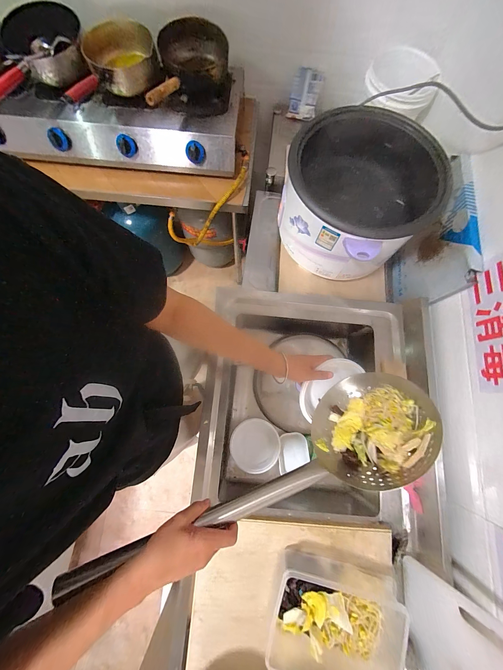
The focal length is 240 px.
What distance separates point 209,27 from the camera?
711 millimetres

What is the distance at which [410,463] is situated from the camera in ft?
1.230

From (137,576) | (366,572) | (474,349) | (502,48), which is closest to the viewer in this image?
(137,576)

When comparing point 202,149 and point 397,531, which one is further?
point 202,149

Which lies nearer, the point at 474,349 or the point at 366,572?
the point at 366,572

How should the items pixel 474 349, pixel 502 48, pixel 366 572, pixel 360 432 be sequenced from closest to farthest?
pixel 360 432, pixel 366 572, pixel 474 349, pixel 502 48

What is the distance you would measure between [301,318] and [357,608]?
667 millimetres

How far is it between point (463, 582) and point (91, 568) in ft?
2.394

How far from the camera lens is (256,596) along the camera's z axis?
0.539 m

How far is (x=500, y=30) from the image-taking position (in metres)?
0.707

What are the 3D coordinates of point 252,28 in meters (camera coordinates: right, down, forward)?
(0.003, -1.017, 0.782)

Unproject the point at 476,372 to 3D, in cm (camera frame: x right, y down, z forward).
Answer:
(56.9, 9.5, 59.7)

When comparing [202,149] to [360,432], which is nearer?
[360,432]

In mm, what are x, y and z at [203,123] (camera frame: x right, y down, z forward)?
(-155, -682, 760)

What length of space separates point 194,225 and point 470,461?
4.228ft

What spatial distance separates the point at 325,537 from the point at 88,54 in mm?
1403

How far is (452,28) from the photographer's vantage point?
0.710m

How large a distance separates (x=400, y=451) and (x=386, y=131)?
750mm

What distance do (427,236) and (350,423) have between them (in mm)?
596

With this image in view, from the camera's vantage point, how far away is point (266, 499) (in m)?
0.379

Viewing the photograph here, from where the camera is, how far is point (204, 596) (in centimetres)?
52.7

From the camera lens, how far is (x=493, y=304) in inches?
20.50

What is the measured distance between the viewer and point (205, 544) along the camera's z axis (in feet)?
1.037
